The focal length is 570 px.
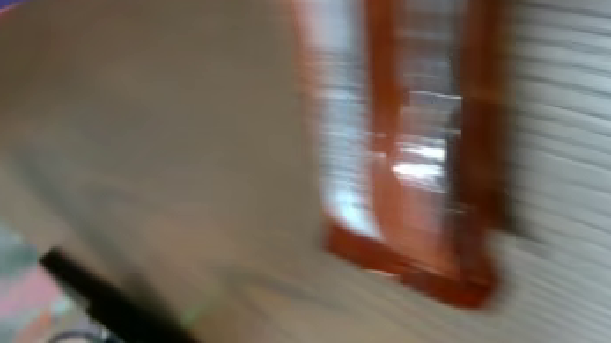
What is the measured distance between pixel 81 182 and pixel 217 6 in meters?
0.24

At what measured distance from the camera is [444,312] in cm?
17.0

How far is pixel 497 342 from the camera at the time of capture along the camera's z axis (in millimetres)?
160

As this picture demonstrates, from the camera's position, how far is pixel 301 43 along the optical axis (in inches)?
5.34

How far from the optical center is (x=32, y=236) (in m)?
0.66

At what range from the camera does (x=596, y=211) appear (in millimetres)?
105

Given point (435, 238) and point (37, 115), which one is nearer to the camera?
point (435, 238)

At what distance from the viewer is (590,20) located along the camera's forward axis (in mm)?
83

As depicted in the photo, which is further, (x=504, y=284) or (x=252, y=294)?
(x=252, y=294)

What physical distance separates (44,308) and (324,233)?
101.7cm

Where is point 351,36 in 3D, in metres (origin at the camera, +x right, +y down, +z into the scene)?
(0.010, -0.029, 0.122)

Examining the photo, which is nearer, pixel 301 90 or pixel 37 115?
pixel 301 90

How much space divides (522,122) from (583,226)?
0.03 metres

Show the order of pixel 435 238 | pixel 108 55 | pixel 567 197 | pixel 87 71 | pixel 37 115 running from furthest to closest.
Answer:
pixel 37 115
pixel 87 71
pixel 108 55
pixel 435 238
pixel 567 197

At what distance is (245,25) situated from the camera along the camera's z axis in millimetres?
146

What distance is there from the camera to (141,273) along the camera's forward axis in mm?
417

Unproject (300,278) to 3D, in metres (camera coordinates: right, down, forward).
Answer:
(-0.001, 0.043, 0.230)

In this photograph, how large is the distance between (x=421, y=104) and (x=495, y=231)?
3.7cm

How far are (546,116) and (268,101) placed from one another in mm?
83

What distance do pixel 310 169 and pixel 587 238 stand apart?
8.3cm

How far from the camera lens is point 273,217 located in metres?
0.21

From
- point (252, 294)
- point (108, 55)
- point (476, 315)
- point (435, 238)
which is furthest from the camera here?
point (252, 294)

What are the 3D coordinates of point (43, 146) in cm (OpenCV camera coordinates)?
(-15.1, -1.4, 36.3)
